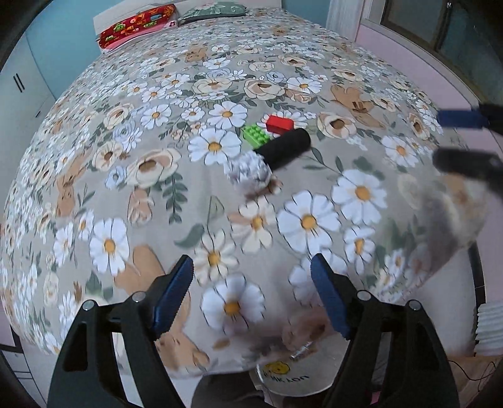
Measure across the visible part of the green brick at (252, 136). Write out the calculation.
Actual size ≈ 2.8 cm
Edges: (247, 142), (261, 128)
Size in pixels = √((261 - 247)² + (142 - 128)²) = 20 px
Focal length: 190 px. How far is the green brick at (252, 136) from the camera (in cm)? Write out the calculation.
Depth = focal length · actual size / size in pixels = 190 · 2.8 / 20 = 26.6 cm
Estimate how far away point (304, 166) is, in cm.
24.5
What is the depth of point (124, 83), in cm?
42.5
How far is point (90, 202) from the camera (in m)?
0.227
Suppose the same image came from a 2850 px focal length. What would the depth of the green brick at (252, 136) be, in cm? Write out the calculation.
Depth = focal length · actual size / size in pixels = 2850 · 2.8 / 20 = 399.0 cm
